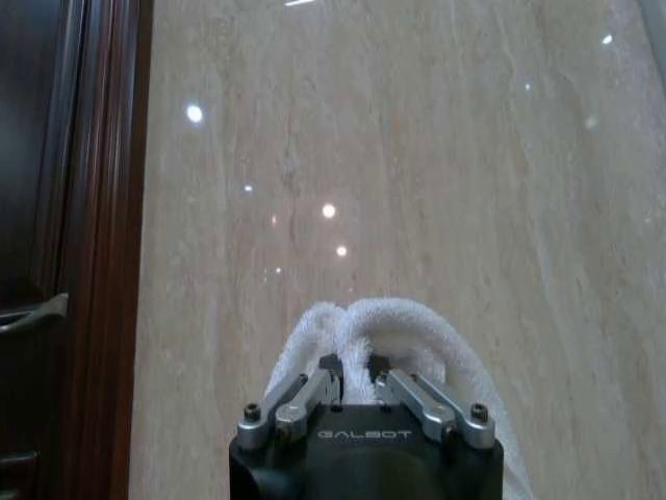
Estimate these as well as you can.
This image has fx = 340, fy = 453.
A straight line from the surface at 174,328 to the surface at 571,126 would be 15 inches long.
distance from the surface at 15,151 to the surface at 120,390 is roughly 16 inches
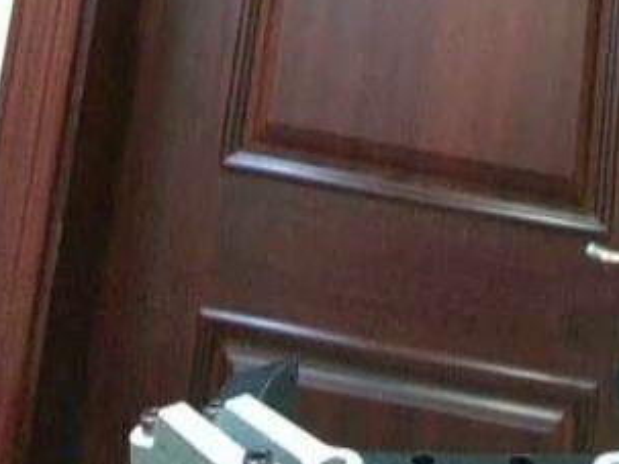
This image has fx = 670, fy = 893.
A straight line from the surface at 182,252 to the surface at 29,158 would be 7 inches long.
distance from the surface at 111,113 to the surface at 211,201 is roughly 5 inches
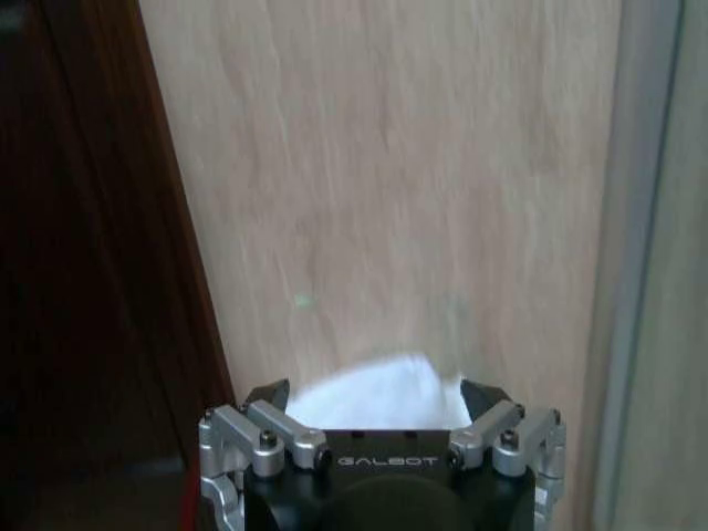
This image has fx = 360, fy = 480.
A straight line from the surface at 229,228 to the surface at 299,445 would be 14 inches long.
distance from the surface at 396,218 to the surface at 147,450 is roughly 24 inches
